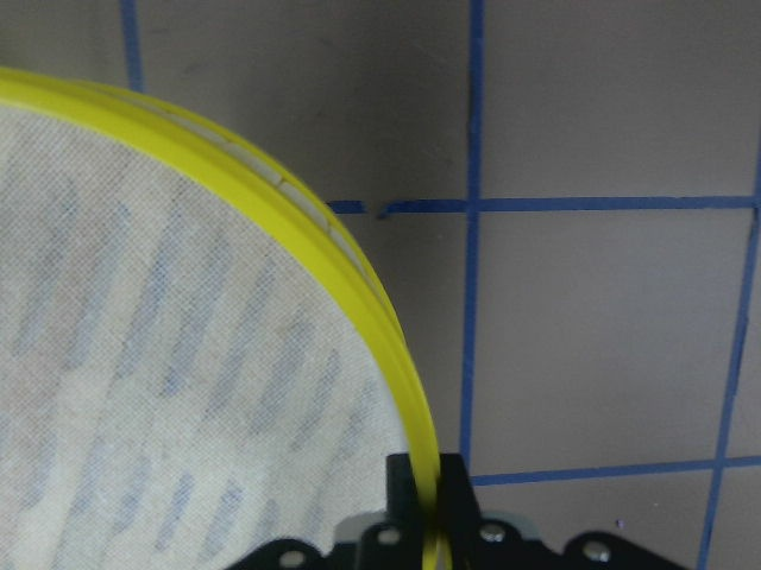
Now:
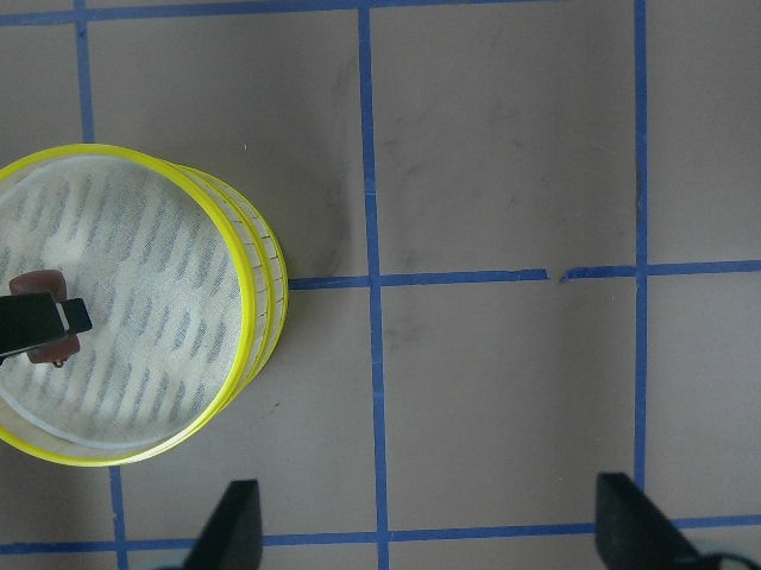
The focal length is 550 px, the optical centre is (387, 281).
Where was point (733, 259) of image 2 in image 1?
[575, 194]
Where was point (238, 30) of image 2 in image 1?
out of view
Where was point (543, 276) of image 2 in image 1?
[360, 209]
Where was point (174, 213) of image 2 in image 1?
out of view
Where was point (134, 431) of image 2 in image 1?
out of view
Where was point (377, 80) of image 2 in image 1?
out of view
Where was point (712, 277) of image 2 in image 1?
[551, 214]
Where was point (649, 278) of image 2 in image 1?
[481, 214]
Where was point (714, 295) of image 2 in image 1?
[551, 235]
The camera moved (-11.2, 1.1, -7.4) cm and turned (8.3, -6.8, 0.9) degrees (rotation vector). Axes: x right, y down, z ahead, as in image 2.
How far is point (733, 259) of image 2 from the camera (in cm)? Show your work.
Match in image 1: (575, 194)
Lens distortion: small
With the camera's turn undone = (575, 194) rotated by (-8.3, 6.8, -0.9) degrees = (648, 269)
Disparity in x = 648 - 733 = -85 px
Pixels from centre = 648 - 387 = 261 px
Depth = (focal length × move right - pixels from centre × move ahead) / disparity = (550 × (-11.2) - 261 × (-7.4)) / (-85) = (-6160 - (-1931.4)) / (-85) = -4228.6 / (-85) = 49.7 cm
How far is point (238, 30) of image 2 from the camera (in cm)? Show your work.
Match in image 1: out of view, so can't triangulate
Depth ≈ 47.1 cm
